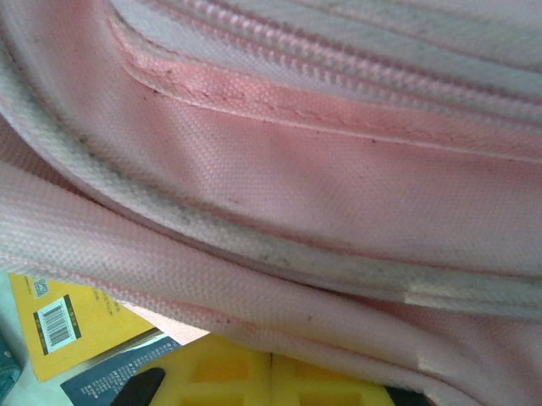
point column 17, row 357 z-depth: 0.277 m.
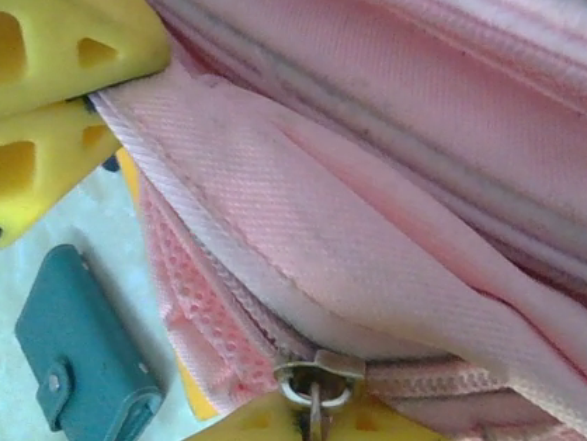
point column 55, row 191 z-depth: 0.089 m.
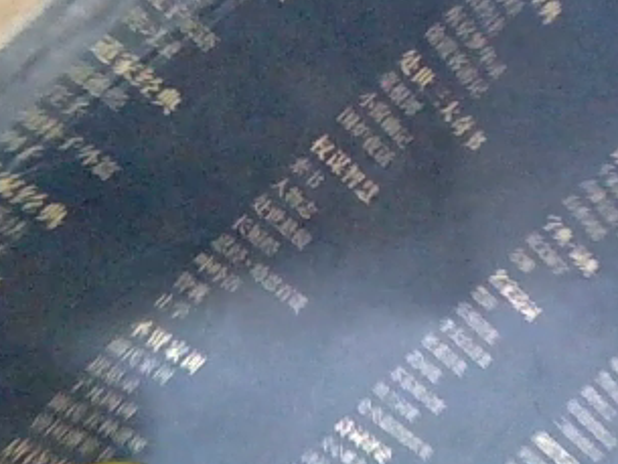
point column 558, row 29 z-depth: 0.095 m.
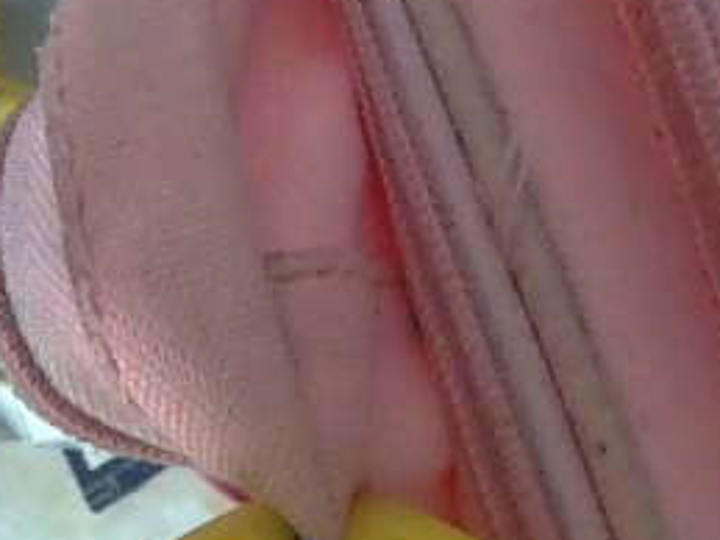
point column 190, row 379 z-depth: 0.084 m.
